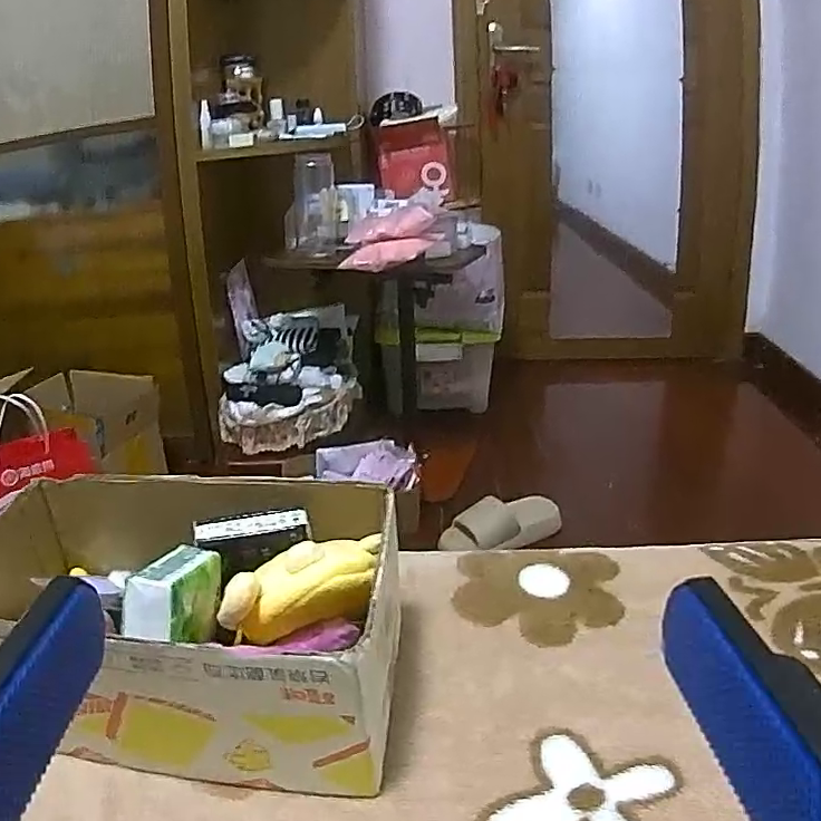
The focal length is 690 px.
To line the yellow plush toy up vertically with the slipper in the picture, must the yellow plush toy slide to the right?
Yes
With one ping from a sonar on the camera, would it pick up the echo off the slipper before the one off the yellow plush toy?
No
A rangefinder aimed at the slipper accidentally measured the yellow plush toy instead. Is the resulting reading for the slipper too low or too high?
Too low
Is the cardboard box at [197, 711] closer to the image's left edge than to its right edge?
Yes
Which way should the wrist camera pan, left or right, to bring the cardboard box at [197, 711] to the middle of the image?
Left
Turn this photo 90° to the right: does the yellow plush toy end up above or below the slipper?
Above
